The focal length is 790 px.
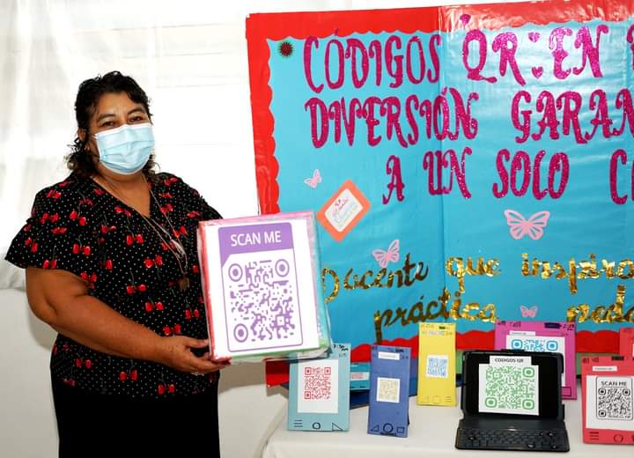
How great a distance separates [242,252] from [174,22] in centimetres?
149

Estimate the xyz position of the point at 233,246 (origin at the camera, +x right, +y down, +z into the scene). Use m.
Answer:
(-0.17, 0.04, 1.62)

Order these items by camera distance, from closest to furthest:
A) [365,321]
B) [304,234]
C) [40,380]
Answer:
[304,234], [365,321], [40,380]

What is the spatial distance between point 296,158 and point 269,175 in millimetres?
100

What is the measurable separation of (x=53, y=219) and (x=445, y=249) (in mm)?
1273

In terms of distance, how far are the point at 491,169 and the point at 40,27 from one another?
1.69 meters

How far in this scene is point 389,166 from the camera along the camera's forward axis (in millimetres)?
2539

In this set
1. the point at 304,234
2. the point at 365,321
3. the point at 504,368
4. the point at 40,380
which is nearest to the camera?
the point at 304,234

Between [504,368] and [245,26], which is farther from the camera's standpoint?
[245,26]

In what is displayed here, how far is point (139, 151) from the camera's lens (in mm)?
1882

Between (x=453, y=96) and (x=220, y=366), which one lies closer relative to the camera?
(x=220, y=366)

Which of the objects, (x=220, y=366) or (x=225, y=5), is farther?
(x=225, y=5)

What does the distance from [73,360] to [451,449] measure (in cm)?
96

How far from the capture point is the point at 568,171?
2494 millimetres

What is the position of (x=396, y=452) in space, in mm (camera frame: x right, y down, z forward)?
(205, 573, 2039)

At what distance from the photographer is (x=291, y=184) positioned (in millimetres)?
2533

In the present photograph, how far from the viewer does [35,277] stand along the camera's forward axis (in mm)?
1794

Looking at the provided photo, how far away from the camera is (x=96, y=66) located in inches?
113

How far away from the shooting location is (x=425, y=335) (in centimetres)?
232

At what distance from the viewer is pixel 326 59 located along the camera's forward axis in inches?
98.6

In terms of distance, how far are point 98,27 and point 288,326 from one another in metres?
1.70

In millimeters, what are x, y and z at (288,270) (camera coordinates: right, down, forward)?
(-59, 86, 1637)

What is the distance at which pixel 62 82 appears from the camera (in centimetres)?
288
